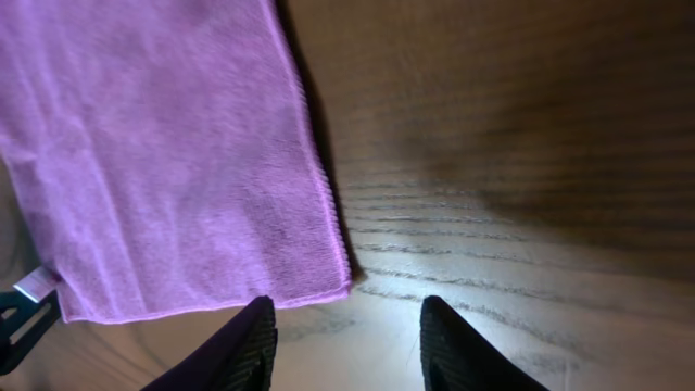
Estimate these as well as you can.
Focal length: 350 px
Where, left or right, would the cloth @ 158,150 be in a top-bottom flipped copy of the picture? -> left
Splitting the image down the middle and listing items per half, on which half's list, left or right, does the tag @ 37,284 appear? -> left
